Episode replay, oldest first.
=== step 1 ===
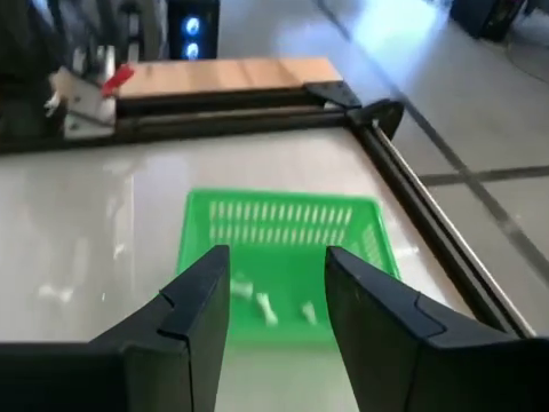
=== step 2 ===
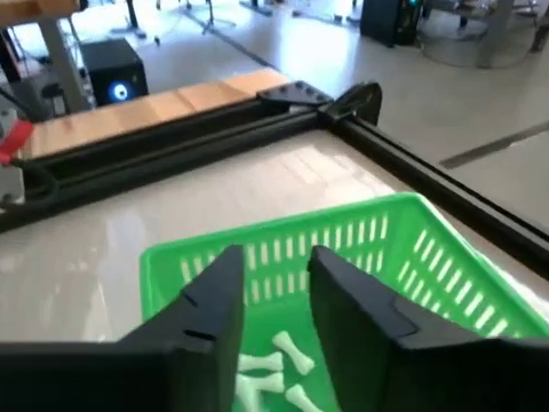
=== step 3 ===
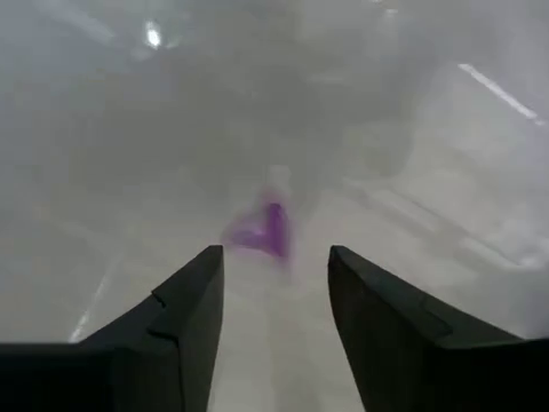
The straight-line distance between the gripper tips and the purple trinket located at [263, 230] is 22 mm.
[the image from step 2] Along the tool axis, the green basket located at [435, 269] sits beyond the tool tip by 70 mm.
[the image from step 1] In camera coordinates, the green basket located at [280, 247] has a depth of 323 mm.
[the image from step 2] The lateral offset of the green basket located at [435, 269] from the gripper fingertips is 84 mm to the right.
